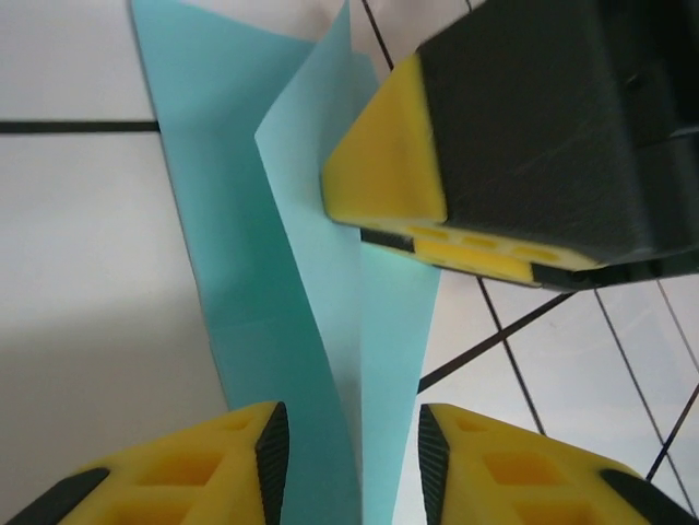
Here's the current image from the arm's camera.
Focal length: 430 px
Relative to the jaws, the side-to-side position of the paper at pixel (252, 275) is 29 millimetres left.
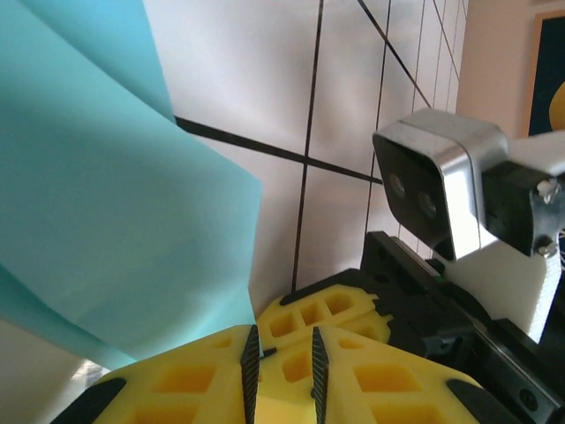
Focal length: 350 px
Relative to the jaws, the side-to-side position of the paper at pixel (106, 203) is 45 millimetres left.
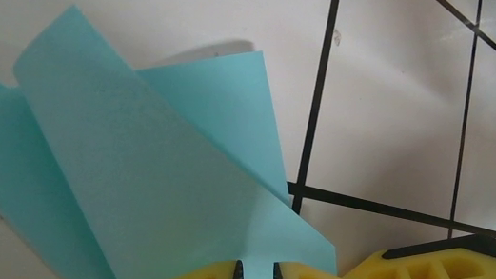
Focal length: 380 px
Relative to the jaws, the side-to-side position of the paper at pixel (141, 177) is 29 millimetres left.
